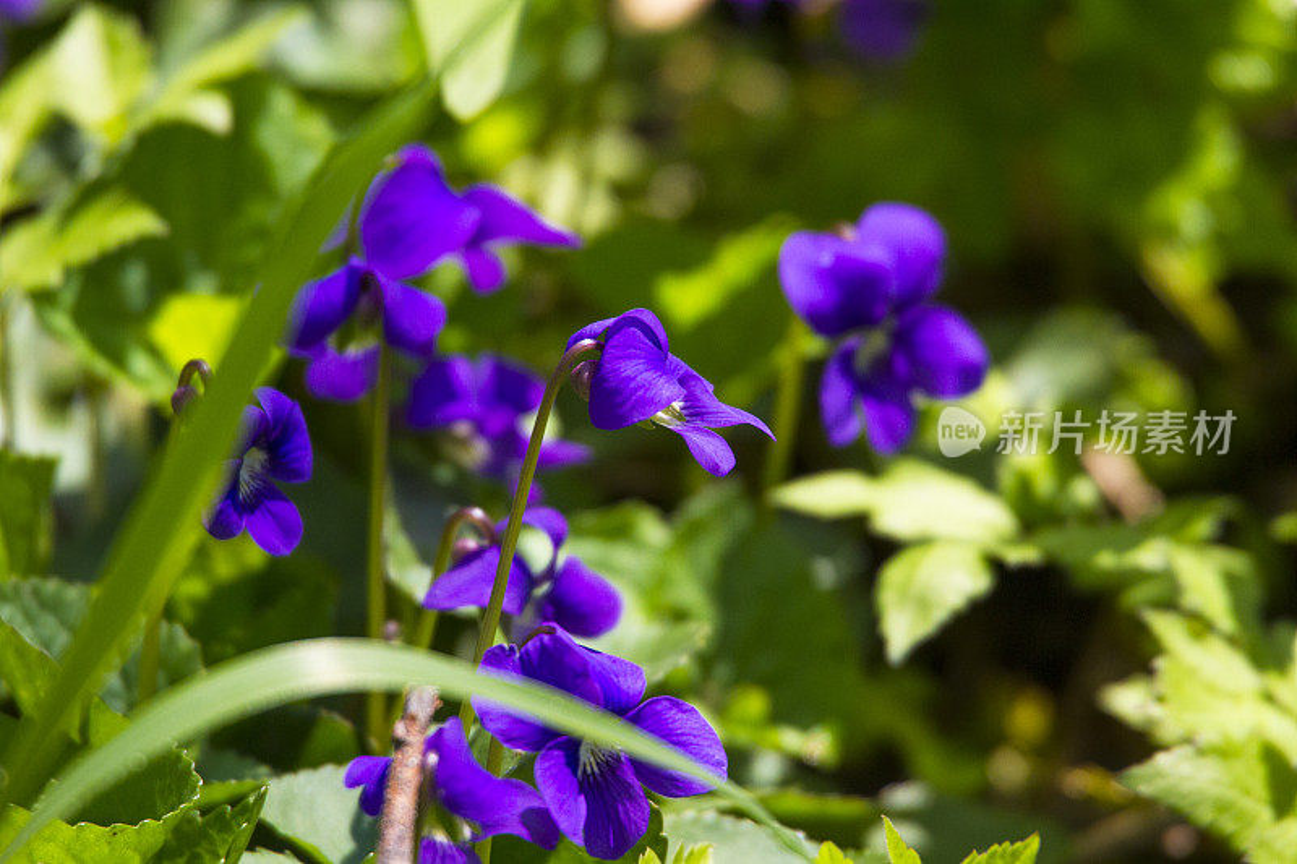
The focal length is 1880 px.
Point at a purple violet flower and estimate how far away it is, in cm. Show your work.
Pixel: (396, 258)
Edges: (308, 368), (493, 187)
Size in the image = √((493 - 308)² + (368 - 187)²) = 259 px
Actual size ≈ 2.7 cm
Depth = focal length · actual size / size in the image = 1880 · 2.7 / 259 = 19.6 cm
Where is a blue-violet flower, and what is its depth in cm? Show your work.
Pixel: (594, 769)
Edges: (503, 645), (662, 795)
Size in the image = √((662 - 503)² + (795 - 645)²) = 219 px
Actual size ≈ 1.9 cm
Depth = focal length · actual size / size in the image = 1880 · 1.9 / 219 = 16.3 cm
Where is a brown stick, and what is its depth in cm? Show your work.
Pixel: (406, 780)
Edges: (391, 863), (420, 688)
Size in the image = √((420 - 391)² + (863 - 688)²) = 177 px
Actual size ≈ 1.5 cm
Depth = focal length · actual size / size in the image = 1880 · 1.5 / 177 = 15.9 cm
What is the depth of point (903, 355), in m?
0.224
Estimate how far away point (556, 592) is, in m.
0.192
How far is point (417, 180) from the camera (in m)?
0.201
